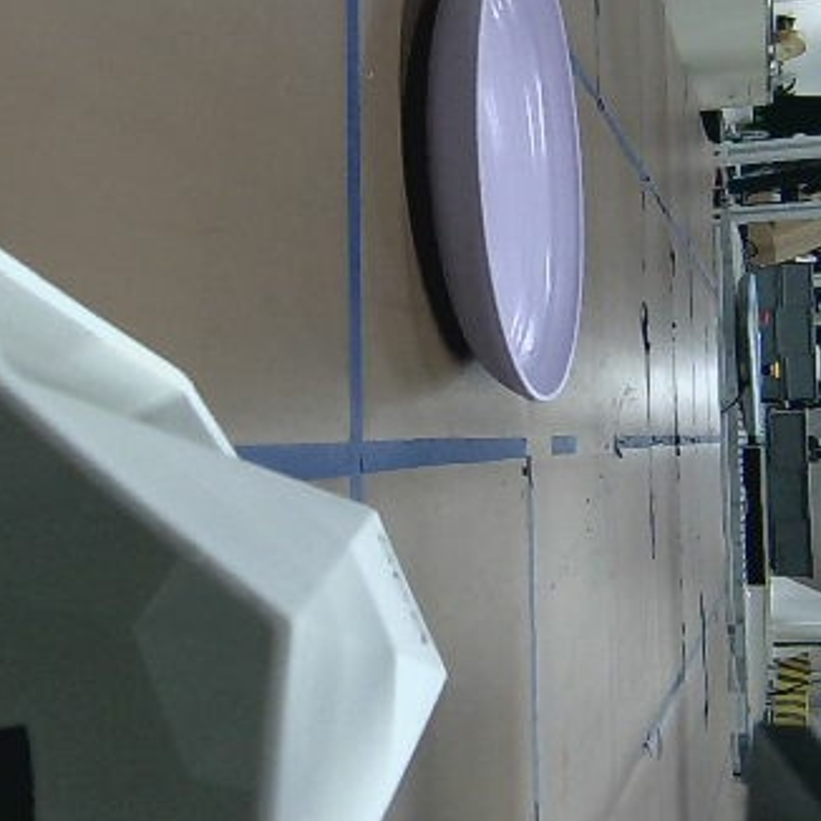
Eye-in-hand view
1. sideways + vertical offset from gripper axis to the plate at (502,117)
a: 75 mm right and 110 mm down
b: 75 mm left and 110 mm down
c: 75 mm right and 110 mm up
d: 75 mm left and 110 mm up
c: 75 mm right and 110 mm up
2. fingertips to the plate, forward component along the gripper's pointing direction only?
a: 369 mm
b: 169 mm
a: 369 mm
